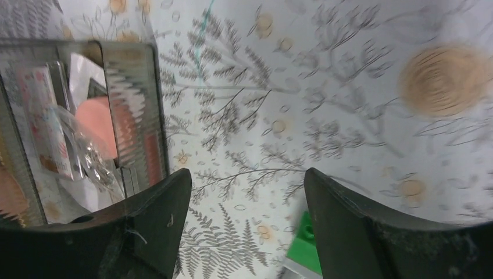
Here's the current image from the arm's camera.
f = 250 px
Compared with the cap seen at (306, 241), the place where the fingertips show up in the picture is higher.
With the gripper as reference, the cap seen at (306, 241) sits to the right.
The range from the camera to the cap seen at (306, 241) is 0.16 metres.
